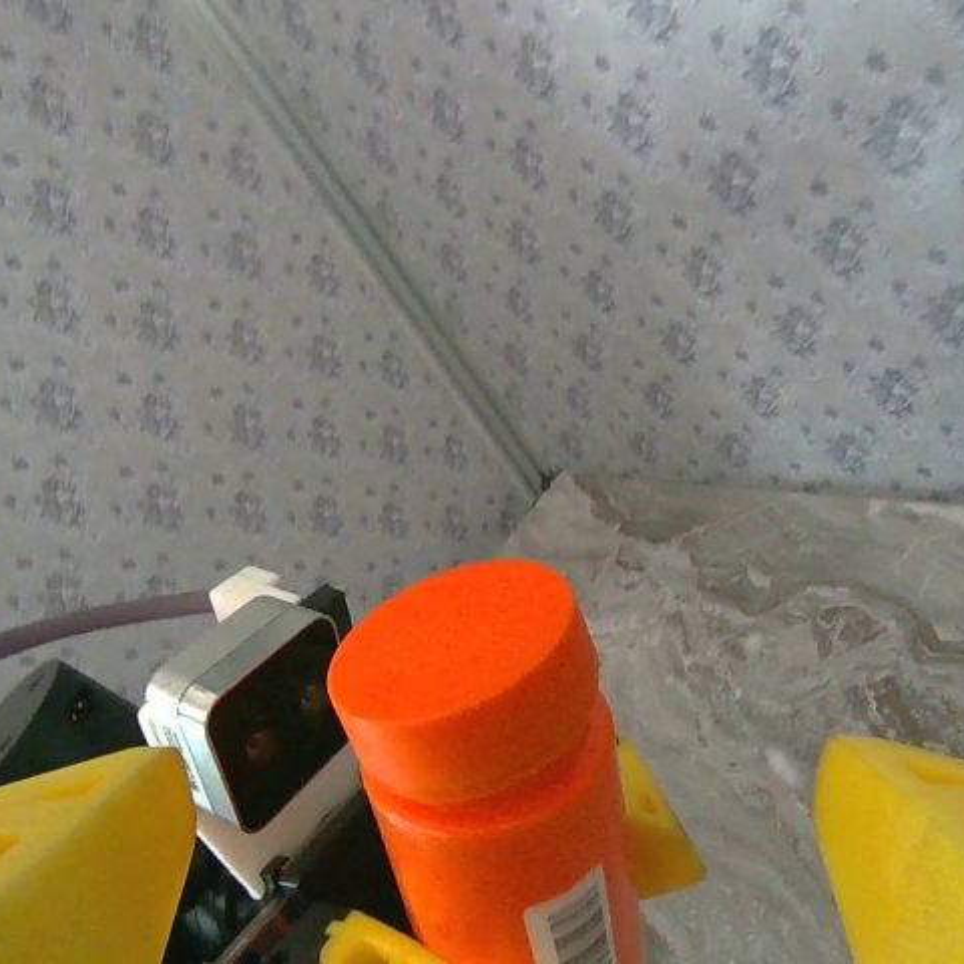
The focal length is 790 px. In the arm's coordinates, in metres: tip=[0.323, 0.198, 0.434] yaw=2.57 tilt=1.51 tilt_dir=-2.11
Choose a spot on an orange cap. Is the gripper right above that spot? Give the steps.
Orange cap: pixel (462, 653)
Where the gripper would land: below the image
Gap right in the image ≈ -0.016 m
Gap up in the image ≈ 0.045 m
Image right, in the arm's axes = (cos(yaw), sin(yaw)) = (cos(2.57), sin(2.57)) = (-0.841, 0.541)
Image up, in the arm's axes = (-sin(yaw), cos(yaw)) = (-0.541, -0.841)
Move = gap right × image right + gap up × image up = -0.016 × (-0.841, 0.541) + 0.045 × (-0.541, -0.841) = (-0.011, -0.047) m
Goal = tip + move = (0.323, 0.198) + (-0.011, -0.047) = (0.312, 0.151) m
Distance to move = √((-0.011)² + (-0.047)²) = 0.048 m
Lined up (within 0.02 m)? 0.048 ≥ 0.02, so no
